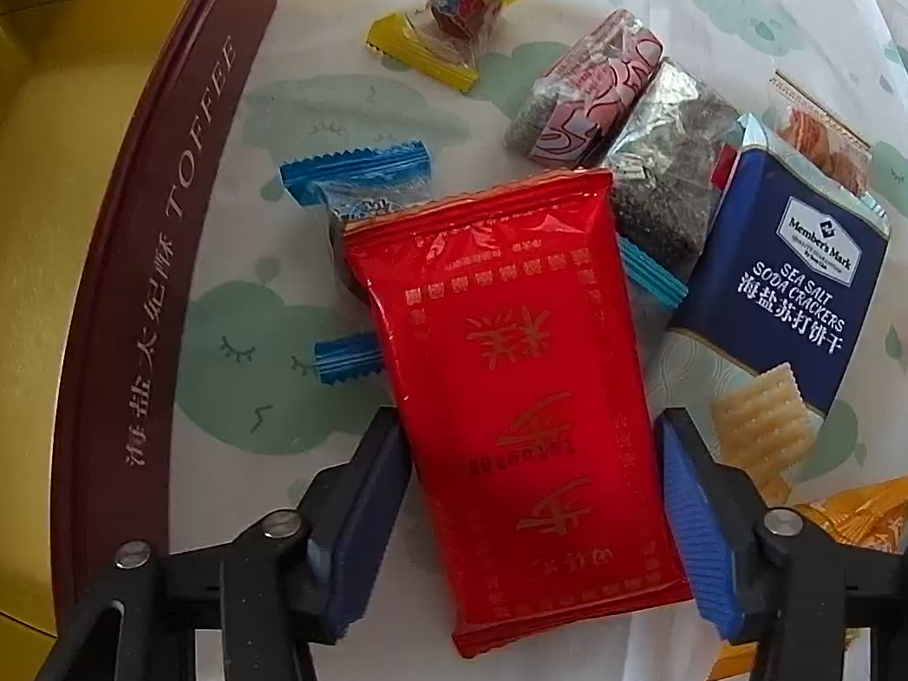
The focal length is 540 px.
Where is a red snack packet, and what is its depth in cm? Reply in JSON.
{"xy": [520, 352], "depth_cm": 10.3}
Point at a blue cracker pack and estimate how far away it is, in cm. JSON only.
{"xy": [787, 291], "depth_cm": 13.4}
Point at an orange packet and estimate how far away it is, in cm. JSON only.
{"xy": [858, 517], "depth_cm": 12.0}
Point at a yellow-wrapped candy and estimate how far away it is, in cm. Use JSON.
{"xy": [459, 7], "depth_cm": 15.7}
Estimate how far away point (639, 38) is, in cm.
15.3
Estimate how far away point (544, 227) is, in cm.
10.3
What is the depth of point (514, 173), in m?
0.162
